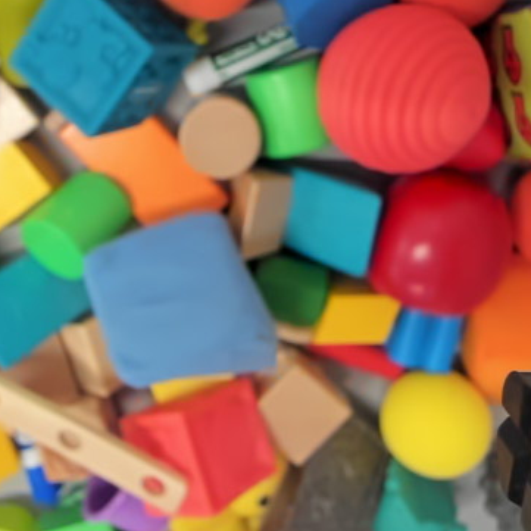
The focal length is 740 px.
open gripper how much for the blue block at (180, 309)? 3.0 in
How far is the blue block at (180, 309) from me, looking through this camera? 13.8 in
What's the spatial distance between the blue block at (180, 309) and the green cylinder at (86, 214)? 3.0 in
